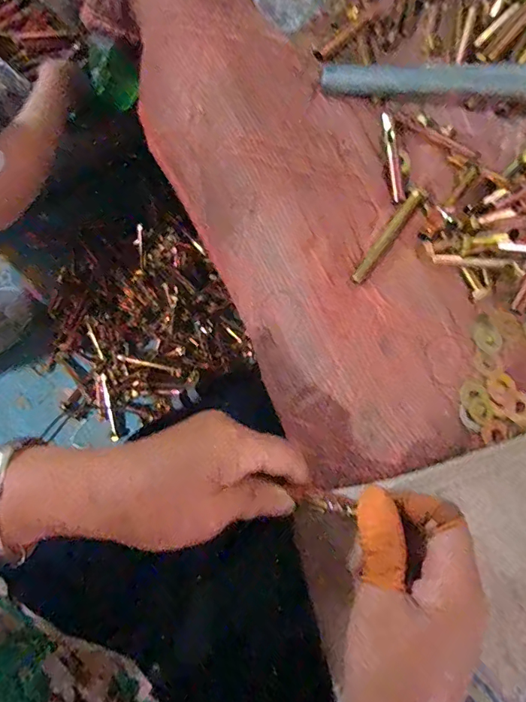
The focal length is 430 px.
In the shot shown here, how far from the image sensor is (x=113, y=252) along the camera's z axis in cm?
79.3

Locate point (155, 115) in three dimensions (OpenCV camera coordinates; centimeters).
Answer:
(-11.5, -25.1, 43.1)

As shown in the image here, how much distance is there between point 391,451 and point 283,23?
385 mm

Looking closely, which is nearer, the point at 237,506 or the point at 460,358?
the point at 237,506

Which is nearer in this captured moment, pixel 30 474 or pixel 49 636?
pixel 30 474

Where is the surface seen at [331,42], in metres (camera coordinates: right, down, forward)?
(0.064, -0.285, 0.367)

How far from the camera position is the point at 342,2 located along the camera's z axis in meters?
0.387

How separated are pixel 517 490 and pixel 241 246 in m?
0.267

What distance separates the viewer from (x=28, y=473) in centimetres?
22.7

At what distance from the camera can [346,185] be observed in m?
0.350

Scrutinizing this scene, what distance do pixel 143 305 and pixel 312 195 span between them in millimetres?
489

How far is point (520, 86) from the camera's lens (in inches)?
13.96

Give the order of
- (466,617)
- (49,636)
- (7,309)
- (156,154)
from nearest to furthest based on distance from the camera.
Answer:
(466,617) → (49,636) → (156,154) → (7,309)

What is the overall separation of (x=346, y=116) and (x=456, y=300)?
18.4cm

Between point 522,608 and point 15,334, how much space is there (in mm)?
757

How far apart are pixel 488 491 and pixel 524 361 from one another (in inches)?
4.36

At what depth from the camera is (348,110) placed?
36.1 centimetres

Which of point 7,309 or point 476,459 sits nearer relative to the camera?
point 476,459

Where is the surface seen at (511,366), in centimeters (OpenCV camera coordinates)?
(19.4, 1.0, 34.6)

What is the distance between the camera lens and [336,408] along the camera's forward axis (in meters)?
0.322

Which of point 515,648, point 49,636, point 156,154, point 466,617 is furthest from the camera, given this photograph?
point 156,154

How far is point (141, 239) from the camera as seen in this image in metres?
0.758

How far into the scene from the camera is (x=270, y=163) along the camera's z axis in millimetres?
346
